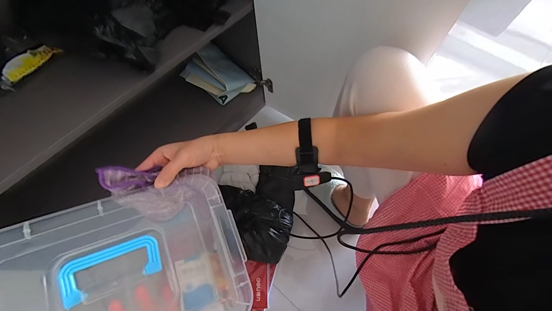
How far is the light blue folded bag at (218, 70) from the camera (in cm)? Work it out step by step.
Opposite edges: (198, 50), (248, 92)
Actual size ≈ 20.9 cm
Size in pixels = √((248 - 198)² + (92 - 50)²) = 65 px
Focal length ≈ 240 px
Depth = focal length × actual size / size in pixels = 240 × 20.9 / 65 = 77.2 cm
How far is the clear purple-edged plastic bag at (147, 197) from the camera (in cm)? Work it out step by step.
Opposite edges: (98, 178), (212, 179)
Actual size ≈ 16.7 cm
Size in pixels = √((212 - 98)² + (179 - 178)²) = 114 px
Depth = focal length × actual size / size in pixels = 240 × 16.7 / 114 = 35.2 cm
